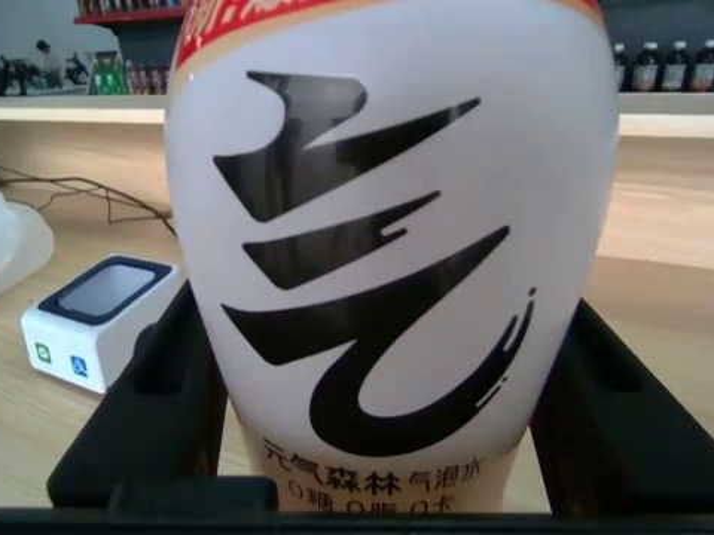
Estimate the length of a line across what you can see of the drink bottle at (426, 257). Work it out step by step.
Real size ≈ 6.5 cm
Edge pixels: (183, 257), (594, 257)
Apparent size = 594 - 183 = 411 px
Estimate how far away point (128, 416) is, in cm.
7.7
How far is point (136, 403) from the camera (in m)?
0.08
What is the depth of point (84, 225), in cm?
70.1
